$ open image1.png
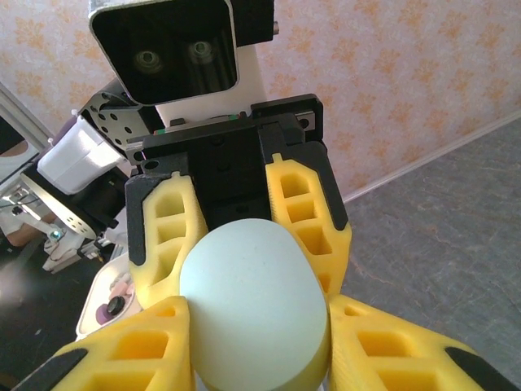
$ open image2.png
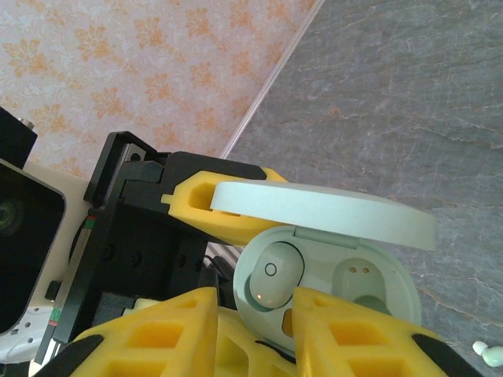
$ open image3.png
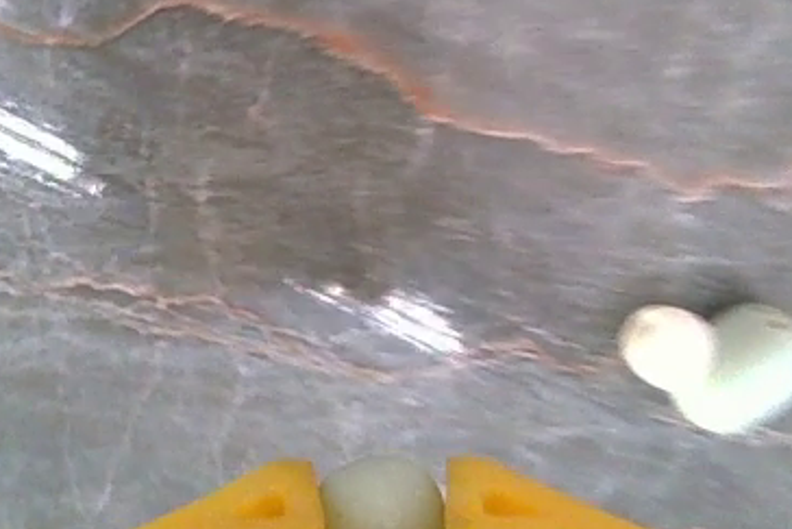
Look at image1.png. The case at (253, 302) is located 0.4 inches from the end effector's fingertips.
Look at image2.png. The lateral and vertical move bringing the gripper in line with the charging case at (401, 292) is 1.6 inches to the right and 0.3 inches up.
